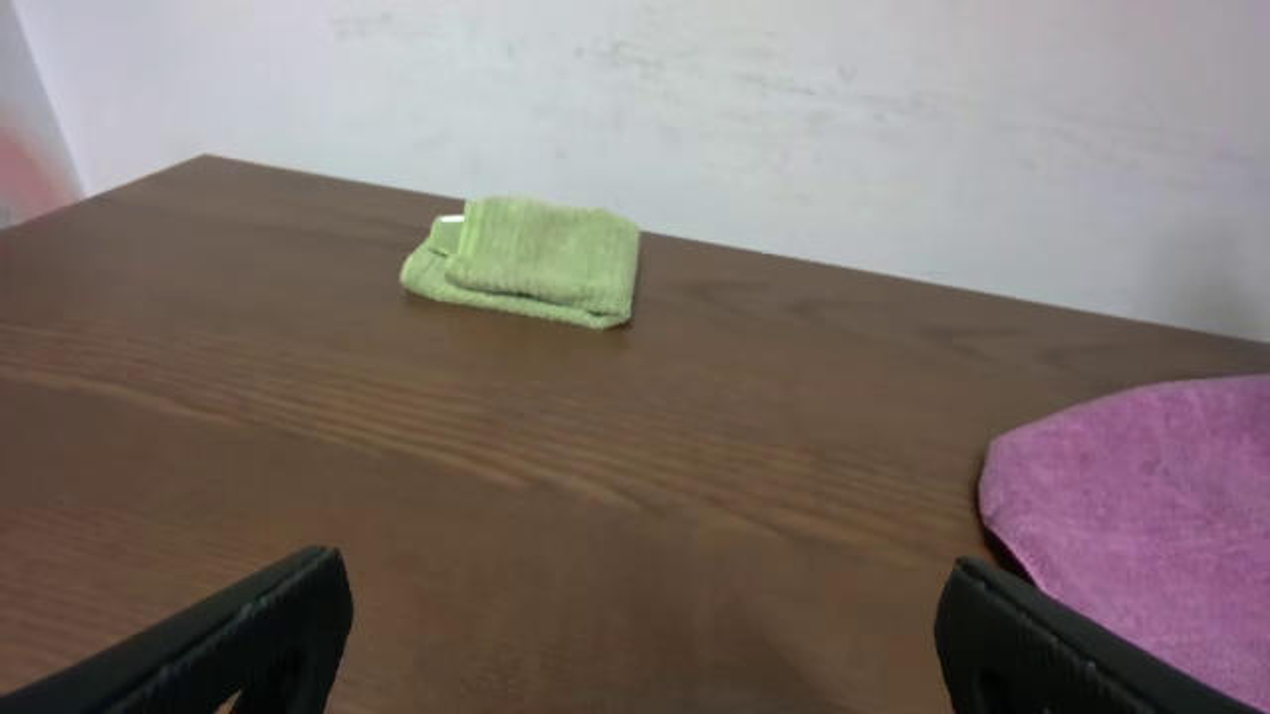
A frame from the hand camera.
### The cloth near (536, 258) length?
In the real world, the longest dimension of the cloth near (536, 258) is about 159 mm.

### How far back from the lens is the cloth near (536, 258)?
The depth of the cloth near (536, 258) is 482 mm.

